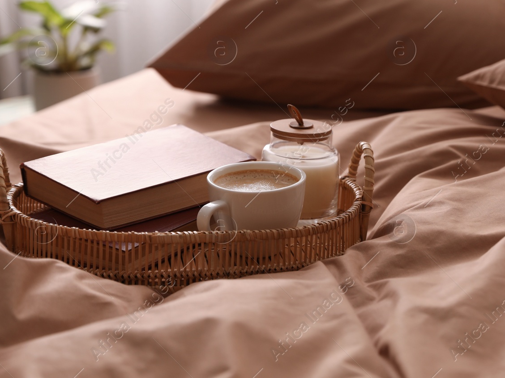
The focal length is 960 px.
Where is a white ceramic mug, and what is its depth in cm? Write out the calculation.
Pixel: (253, 201)
Opposite edges: (200, 210), (303, 193)
Apparent size = sqrt((303 - 200)^2 + (210 - 193)^2) = 104 px
True size: about 10.4 cm
Distance = focal length * true size / apparent size = 960 * 10.4 / 104 = 96.0 cm
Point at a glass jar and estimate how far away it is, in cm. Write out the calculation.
Pixel: (308, 159)
Opposite edges: (288, 105), (332, 215)
Apparent size = sqrt((332 - 288)^2 + (215 - 105)^2) = 118 px
True size: about 13.0 cm
Distance = focal length * true size / apparent size = 960 * 13.0 / 118 = 105.8 cm
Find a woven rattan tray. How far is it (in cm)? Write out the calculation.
Pixel: (182, 248)
Opposite edges: (8, 239), (363, 237)
Apparent size = sqrt((363 - 8)^2 + (239 - 237)^2) = 355 px
True size: about 34.7 cm
Distance = focal length * true size / apparent size = 960 * 34.7 / 355 = 93.8 cm
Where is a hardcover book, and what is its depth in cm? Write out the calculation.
Pixel: (130, 176)
Opposite edges: (27, 191), (253, 157)
Apparent size = sqrt((253 - 27)^2 + (191 - 157)^2) = 229 px
True size: about 24.0 cm
Distance = focal length * true size / apparent size = 960 * 24.0 / 229 = 100.6 cm
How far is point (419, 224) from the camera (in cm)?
99.9
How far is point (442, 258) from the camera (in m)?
0.967
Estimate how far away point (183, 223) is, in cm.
98.9
